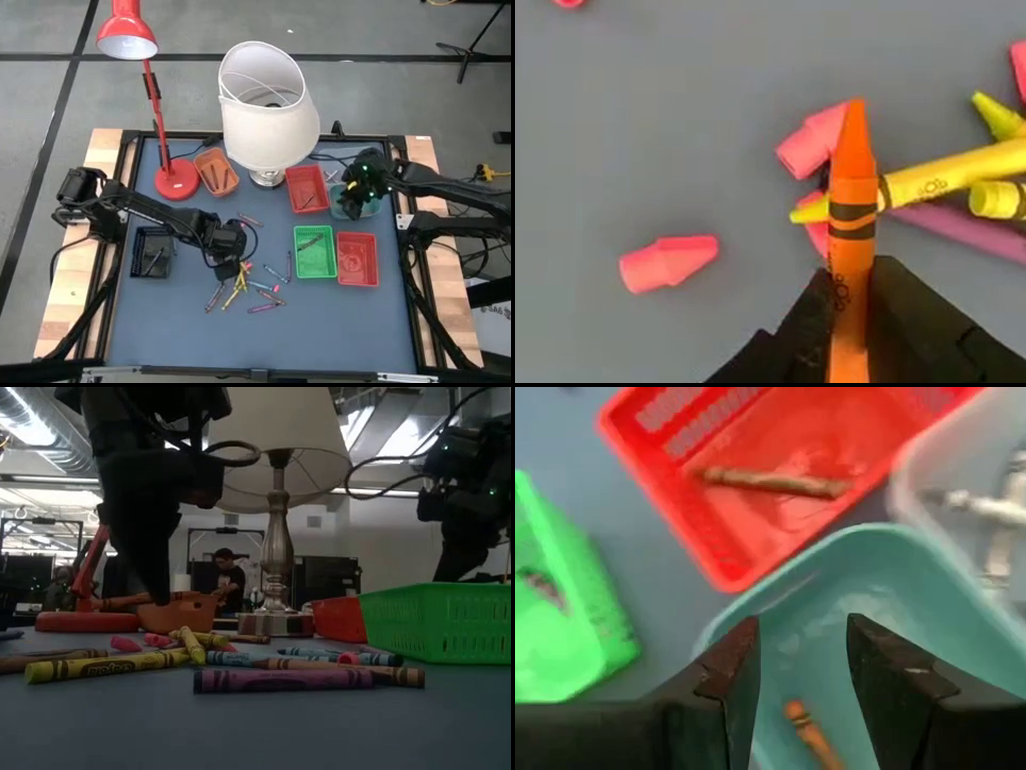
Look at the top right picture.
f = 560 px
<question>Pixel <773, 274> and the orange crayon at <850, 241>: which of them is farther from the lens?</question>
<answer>pixel <773, 274></answer>
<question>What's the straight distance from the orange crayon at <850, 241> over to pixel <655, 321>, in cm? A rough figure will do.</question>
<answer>7 centimeters</answer>
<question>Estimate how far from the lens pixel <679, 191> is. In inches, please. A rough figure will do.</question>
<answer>6 inches</answer>
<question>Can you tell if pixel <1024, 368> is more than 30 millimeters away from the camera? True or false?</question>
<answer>true</answer>
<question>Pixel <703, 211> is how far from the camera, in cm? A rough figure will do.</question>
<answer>15 centimeters</answer>
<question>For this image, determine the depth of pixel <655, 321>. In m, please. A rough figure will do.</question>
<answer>0.15 meters</answer>
